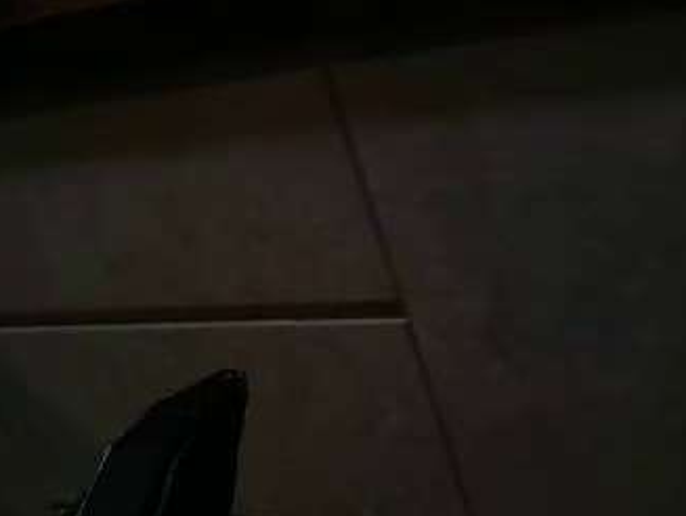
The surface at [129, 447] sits 3 inches from the camera.
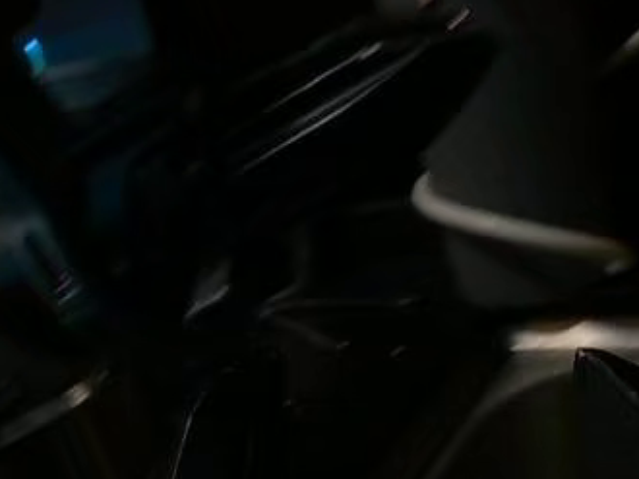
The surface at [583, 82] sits 17 inches from the camera.
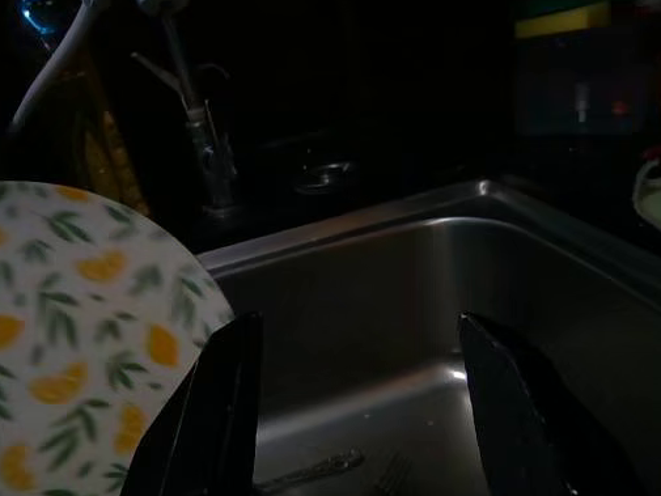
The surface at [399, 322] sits 20 inches from the camera.
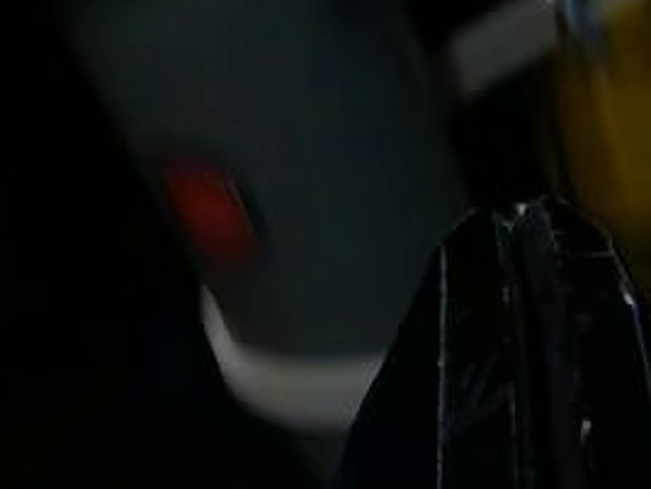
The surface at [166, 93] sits 13 inches from the camera.
